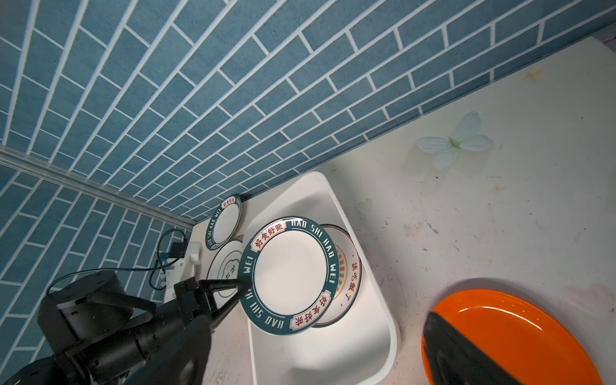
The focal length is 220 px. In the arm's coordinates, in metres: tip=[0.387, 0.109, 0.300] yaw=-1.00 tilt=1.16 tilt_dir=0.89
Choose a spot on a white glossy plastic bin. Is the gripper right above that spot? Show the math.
White glossy plastic bin: pixel (345, 353)
Spot straight below the gripper: (437, 346)
Gap right in the picture ≈ -0.138 m
Gap up in the picture ≈ -0.005 m
Picture right, in the arm's axes = (cos(yaw), sin(yaw)) = (cos(-1.00), sin(-1.00)) = (0.540, -0.841)
Picture up, in the arm's axes = (-sin(yaw), cos(yaw)) = (0.841, 0.540)
Move = gap right · picture right + gap up · picture up = -0.138 · (0.540, -0.841) + (-0.005) · (0.841, 0.540) = (-0.079, 0.113) m
New position = tip + move = (0.387, 0.109) + (-0.079, 0.113) = (0.308, 0.222) m
Distance to move = √((-0.079)² + 0.113²) = 0.138 m
Lined up (within 0.02 m)? 0.138 ≥ 0.02, so no
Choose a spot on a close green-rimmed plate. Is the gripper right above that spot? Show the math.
Close green-rimmed plate: pixel (289, 257)
Spot straight below the gripper: (437, 346)
Gap right in the picture ≈ -0.185 m
Gap up in the picture ≈ 0.127 m
Picture right, in the arm's axes = (cos(yaw), sin(yaw)) = (cos(-1.00), sin(-1.00)) = (0.540, -0.841)
Picture up, in the arm's axes = (-sin(yaw), cos(yaw)) = (0.841, 0.540)
Move = gap right · picture right + gap up · picture up = -0.185 · (0.540, -0.841) + 0.127 · (0.841, 0.540) = (0.007, 0.224) m
New position = tip + move = (0.387, 0.109) + (0.007, 0.224) = (0.394, 0.333) m
Distance to move = √(0.007² + 0.224²) = 0.224 m
Lined up (within 0.02 m)? 0.224 ≥ 0.02, so no
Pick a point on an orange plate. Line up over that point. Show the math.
Orange plate: pixel (514, 332)
Spot straight below the gripper: (437, 346)
Gap right in the picture ≈ 0.087 m
Gap up in the picture ≈ 0.012 m
Picture right, in the arm's axes = (cos(yaw), sin(yaw)) = (cos(-1.00), sin(-1.00)) = (0.540, -0.841)
Picture up, in the arm's axes = (-sin(yaw), cos(yaw)) = (0.841, 0.540)
Move = gap right · picture right + gap up · picture up = 0.087 · (0.540, -0.841) + 0.012 · (0.841, 0.540) = (0.057, -0.067) m
New position = tip + move = (0.387, 0.109) + (0.057, -0.067) = (0.444, 0.042) m
Distance to move = √(0.057² + (-0.067)²) = 0.088 m
Lined up to begin with (within 0.02 m)? 0.088 ≥ 0.02, so no
